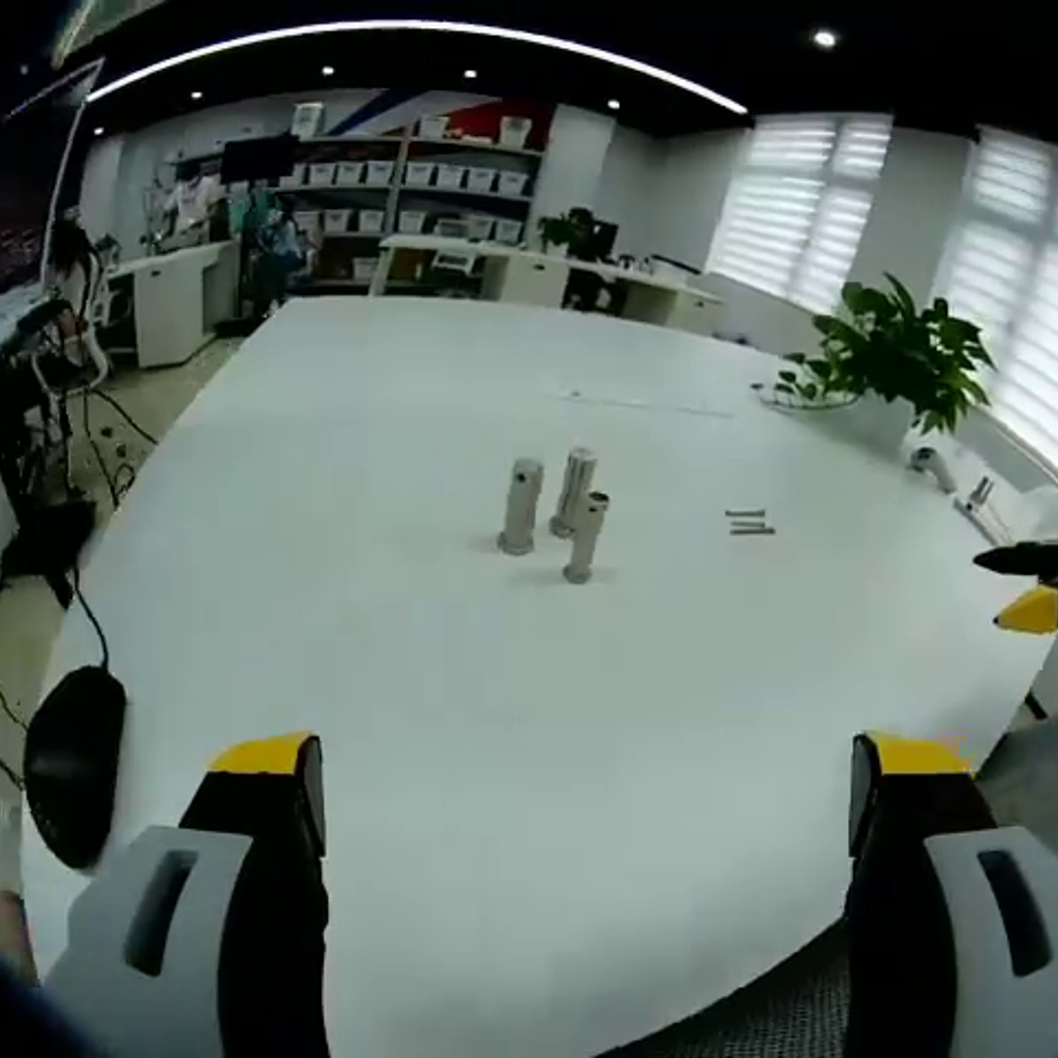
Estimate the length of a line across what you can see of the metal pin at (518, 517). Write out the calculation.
True size ≈ 6.2 cm
Endpoints: (514, 554), (527, 458)
Size in the image = √((527 - 514)² + (554 - 458)²) = 97 px
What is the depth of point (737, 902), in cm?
14.9
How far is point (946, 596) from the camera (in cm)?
40.8
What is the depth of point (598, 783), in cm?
18.9
